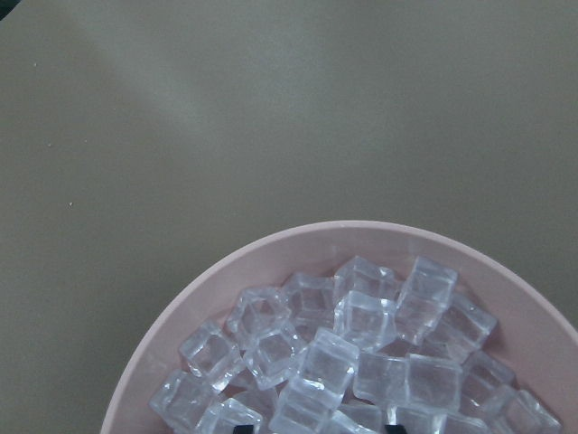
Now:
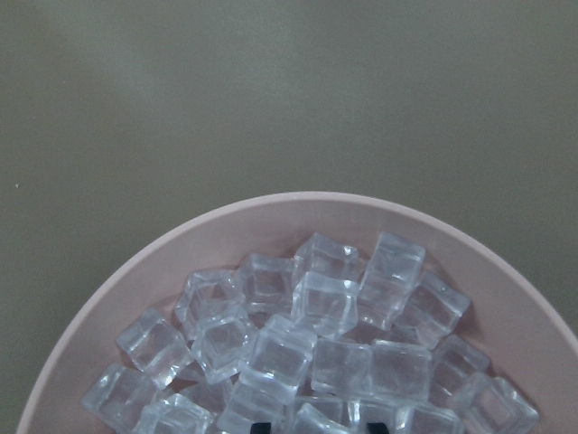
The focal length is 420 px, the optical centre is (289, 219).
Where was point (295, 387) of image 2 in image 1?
[341, 395]
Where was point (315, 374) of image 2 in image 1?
[357, 383]
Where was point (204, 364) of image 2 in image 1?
[256, 372]
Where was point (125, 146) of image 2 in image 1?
[170, 169]
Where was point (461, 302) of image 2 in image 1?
[489, 321]
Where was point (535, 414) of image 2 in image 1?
[557, 424]
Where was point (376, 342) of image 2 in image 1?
[409, 355]
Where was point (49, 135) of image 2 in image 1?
[100, 158]
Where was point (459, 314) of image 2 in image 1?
[486, 332]
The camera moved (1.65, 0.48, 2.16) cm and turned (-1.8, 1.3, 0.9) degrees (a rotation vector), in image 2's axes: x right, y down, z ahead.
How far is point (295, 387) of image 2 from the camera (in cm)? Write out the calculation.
Same point in image 1: (341, 395)
Lens distortion: small
Corrected for the turn = (341, 395) rotated by (1.8, -1.3, -0.9) degrees = (333, 379)
Shift in x = 333 − 295 = 38 px
Pixels from centre = 333 − 289 = 44 px
Depth = (focal length × move right − pixels from centre × move ahead) / shift = (420 × 1.65 − 44 × 2.16) / 38 = (693 − 95.04) / 38 = 597.96 / 38 = 15.7 cm
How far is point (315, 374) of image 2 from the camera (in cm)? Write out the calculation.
Same point in image 1: (357, 383)
Lens distortion: small
Corrected for the turn = (357, 383) rotated by (1.8, -1.3, -0.9) degrees = (349, 366)
Shift in x = 349 − 315 = 34 px
Pixels from centre = 349 − 289 = 60 px
Depth = (focal length × move right − pixels from centre × move ahead) / shift = (420 × 1.65 − 60 × 2.16) / 34 = (693 − 129.6) / 34 = 563.4 / 34 = 16.6 cm
